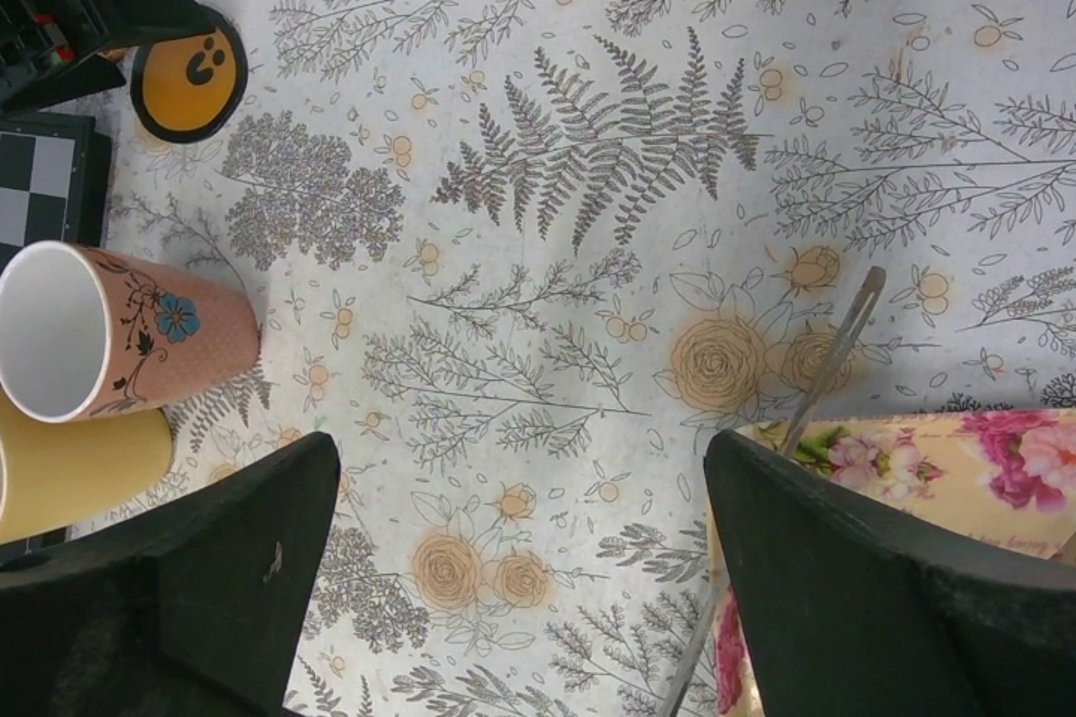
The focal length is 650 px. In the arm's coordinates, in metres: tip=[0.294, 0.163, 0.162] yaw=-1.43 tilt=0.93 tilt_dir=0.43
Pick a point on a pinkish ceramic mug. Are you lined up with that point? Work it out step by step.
Pinkish ceramic mug: at (120, 335)
Going straight down, the gripper lands at: (651, 406)
Error right in the picture ≈ -0.208 m
Error up in the picture ≈ 0.034 m
Picture right, in the arm's axes = (cos(yaw), sin(yaw)) = (cos(-1.43), sin(-1.43)) = (0.140, -0.990)
Picture up, in the arm's axes = (-sin(yaw), cos(yaw)) = (0.990, 0.140)
Move = error right × picture right + error up × picture up = -0.208 × (0.140, -0.990) + 0.034 × (0.990, 0.140) = (0.005, 0.211) m
New position = tip + move = (0.294, 0.163) + (0.005, 0.211) = (0.299, 0.374) m
Distance to move = √(0.005² + 0.211²) = 0.211 m
Lined up (within 0.02 m)? 0.211 ≥ 0.02, so no
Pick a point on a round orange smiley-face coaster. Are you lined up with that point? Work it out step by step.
Round orange smiley-face coaster: at (190, 70)
Going straight down, the gripper lands at: (651, 406)
Error right in the picture ≈ -0.274 m
Error up in the picture ≈ 0.200 m
Picture right, in the arm's axes = (cos(yaw), sin(yaw)) = (cos(-1.43), sin(-1.43)) = (0.140, -0.990)
Picture up, in the arm's axes = (-sin(yaw), cos(yaw)) = (0.990, 0.140)
Move = error right × picture right + error up × picture up = -0.274 × (0.140, -0.990) + 0.200 × (0.990, 0.140) = (0.160, 0.299) m
New position = tip + move = (0.294, 0.163) + (0.160, 0.299) = (0.454, 0.462) m
Distance to move = √(0.160² + 0.299²) = 0.339 m
Lined up (within 0.02 m)? 0.339 ≥ 0.02, so no
